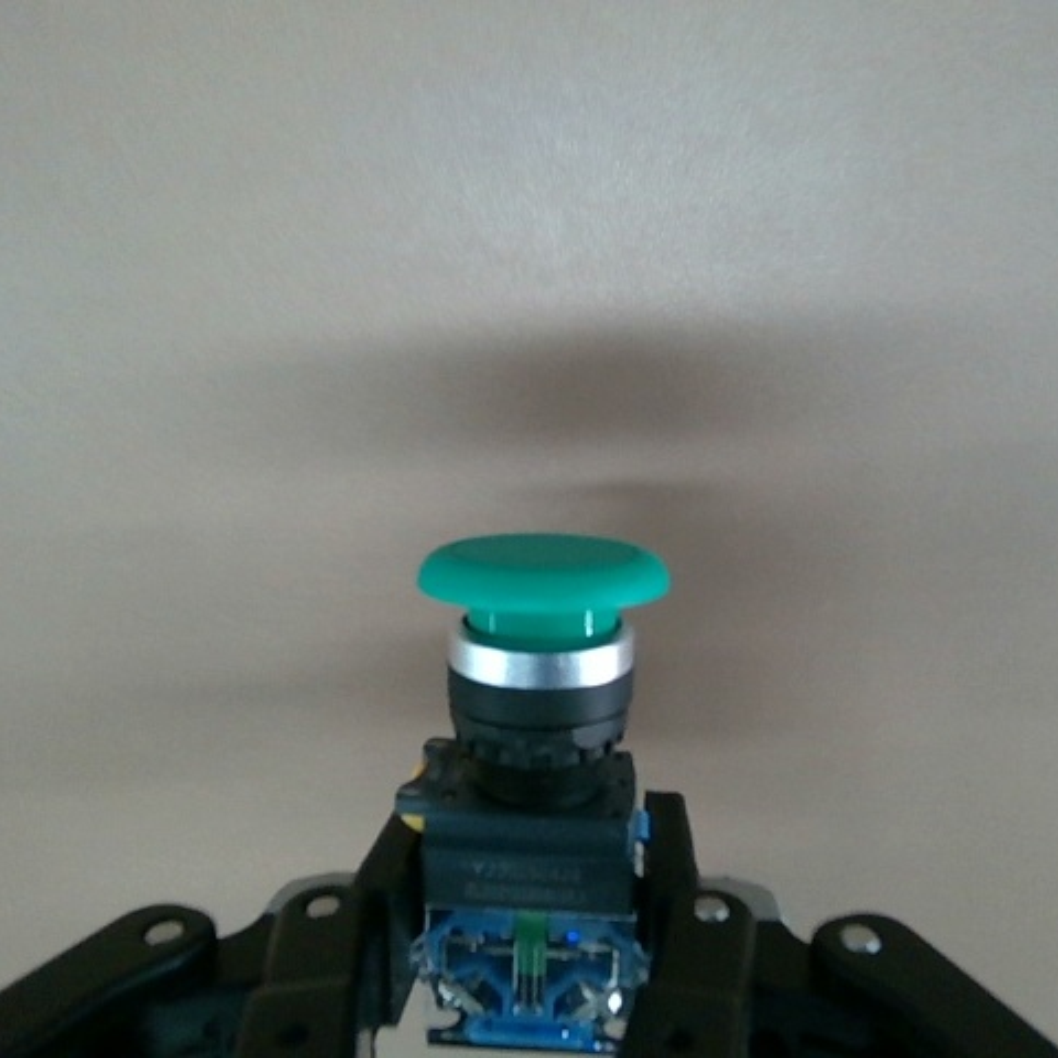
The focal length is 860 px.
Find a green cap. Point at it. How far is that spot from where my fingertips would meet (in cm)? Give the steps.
Where the fingertips would meet: pixel (546, 843), depth ≈ 16.4 cm
Green cap: pixel (536, 589), depth ≈ 13.1 cm
Forward = object depth − fingertip depth = 13.1 − 16.4 = -3.3 cm
Right of the fingertips ≈ 0.1 cm
Down from the fingertips ≈ -5.1 cm
Distance = √(forward² + right² + down²) = √((-3.3)² + 0.1² + (-5.1)²) = 6.1 cm
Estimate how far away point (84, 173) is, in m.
0.222
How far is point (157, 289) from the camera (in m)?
0.229
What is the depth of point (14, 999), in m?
0.098
